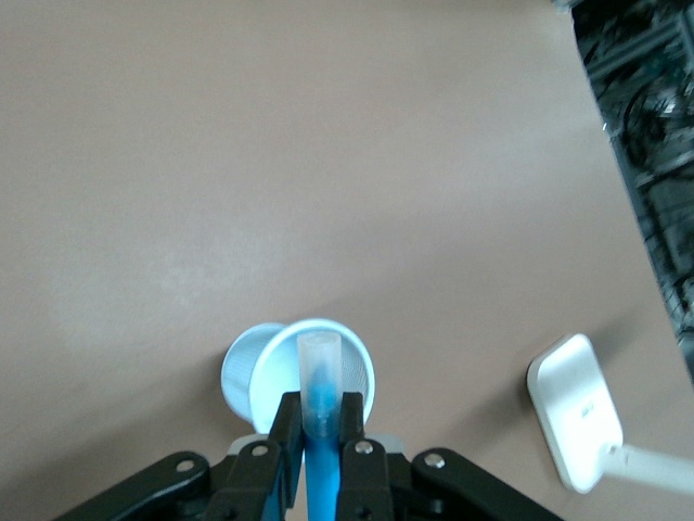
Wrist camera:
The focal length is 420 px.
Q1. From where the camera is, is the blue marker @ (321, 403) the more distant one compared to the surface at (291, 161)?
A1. No.

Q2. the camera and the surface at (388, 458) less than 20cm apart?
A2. Yes.

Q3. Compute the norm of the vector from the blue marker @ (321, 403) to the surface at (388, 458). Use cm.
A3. Approx. 3.4cm.

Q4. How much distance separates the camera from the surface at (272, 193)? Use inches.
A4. Approx. 15.1in.

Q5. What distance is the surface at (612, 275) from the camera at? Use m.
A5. Approx. 0.611m.

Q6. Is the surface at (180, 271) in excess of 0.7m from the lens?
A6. No.

